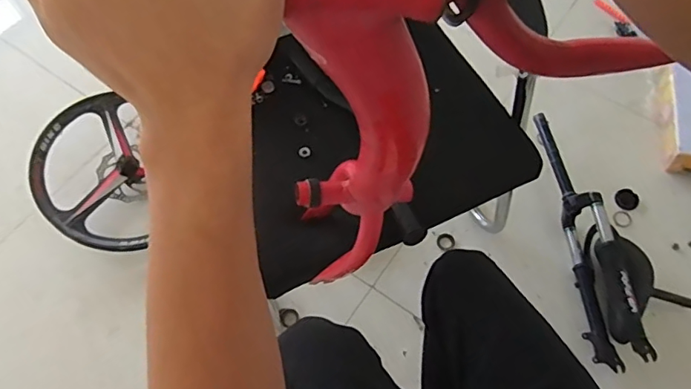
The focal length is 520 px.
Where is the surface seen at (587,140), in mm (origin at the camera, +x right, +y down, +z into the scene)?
(603, -133, 1259)

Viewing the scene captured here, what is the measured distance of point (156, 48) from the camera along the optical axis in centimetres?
22.2

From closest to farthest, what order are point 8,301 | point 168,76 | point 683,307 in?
point 168,76 < point 683,307 < point 8,301

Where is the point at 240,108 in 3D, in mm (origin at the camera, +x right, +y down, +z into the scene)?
(-48, -40, 243)

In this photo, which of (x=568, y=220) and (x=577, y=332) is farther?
(x=568, y=220)

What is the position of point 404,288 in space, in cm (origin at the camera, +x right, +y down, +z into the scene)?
(13.4, 21.0, 114.5)

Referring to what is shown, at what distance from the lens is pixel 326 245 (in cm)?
78.1

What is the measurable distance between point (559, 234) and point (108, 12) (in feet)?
3.821

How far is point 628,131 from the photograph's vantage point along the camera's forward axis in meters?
1.234

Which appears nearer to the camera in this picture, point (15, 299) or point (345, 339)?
point (345, 339)

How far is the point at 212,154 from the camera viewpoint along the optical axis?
0.783 feet

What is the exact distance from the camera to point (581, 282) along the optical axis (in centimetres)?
112.7

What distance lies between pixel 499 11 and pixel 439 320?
0.559 metres

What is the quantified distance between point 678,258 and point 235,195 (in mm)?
1240

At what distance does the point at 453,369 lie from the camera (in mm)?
702

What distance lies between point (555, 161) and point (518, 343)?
26.17 inches

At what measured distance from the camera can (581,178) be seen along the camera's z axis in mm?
1269

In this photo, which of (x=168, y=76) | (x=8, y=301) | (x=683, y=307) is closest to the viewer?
(x=168, y=76)

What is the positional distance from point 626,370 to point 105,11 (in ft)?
3.746

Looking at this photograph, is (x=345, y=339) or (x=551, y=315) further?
(x=551, y=315)

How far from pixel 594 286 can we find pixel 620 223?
0.633 ft

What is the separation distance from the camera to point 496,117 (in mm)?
828

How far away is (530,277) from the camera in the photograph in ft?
3.790
